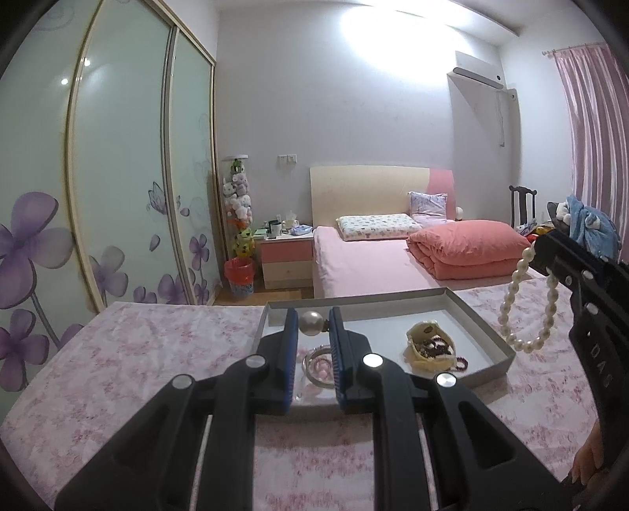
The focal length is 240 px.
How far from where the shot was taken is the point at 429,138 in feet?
6.622

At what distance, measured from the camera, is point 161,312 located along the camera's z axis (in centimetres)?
40.8

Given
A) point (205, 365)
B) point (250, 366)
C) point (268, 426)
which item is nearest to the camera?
point (250, 366)

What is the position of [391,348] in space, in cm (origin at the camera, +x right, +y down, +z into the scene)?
(10.7, 12.7, 30.6)

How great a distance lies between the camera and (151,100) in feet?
3.079

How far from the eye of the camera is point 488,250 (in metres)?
1.036

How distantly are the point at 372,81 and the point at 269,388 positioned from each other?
2.532 metres

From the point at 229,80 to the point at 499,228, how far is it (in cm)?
253.8

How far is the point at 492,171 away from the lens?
6.978 ft

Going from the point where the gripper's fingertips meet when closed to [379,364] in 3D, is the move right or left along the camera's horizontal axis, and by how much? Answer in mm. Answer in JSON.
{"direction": "right", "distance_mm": 23}

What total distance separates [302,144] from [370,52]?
1.258 m

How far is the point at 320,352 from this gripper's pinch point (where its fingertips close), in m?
0.183

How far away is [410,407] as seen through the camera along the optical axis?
53mm

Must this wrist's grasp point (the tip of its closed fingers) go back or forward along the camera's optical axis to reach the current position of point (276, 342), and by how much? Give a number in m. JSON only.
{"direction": "back", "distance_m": 0.037}

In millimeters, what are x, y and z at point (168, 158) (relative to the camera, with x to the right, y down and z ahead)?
(-893, -601, 1197)

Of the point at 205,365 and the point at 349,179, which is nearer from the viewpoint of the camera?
the point at 205,365

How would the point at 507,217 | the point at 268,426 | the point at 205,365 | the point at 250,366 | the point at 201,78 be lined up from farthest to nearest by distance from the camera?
the point at 507,217 → the point at 201,78 → the point at 205,365 → the point at 268,426 → the point at 250,366

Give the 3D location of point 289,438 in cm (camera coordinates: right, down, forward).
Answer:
(-2.3, 17.7, 18.6)

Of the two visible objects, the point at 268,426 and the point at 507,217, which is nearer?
the point at 268,426

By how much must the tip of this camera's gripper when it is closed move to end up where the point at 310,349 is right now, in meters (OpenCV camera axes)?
(-0.004, 0.089, 0.175)

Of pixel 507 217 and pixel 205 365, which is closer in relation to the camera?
pixel 205 365

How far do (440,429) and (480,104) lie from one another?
3.208 meters

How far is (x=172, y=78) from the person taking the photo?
104.1 cm

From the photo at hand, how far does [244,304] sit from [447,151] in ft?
8.032

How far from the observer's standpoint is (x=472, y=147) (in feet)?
6.712

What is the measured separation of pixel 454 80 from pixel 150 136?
2.897m

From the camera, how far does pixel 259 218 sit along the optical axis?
7.237ft
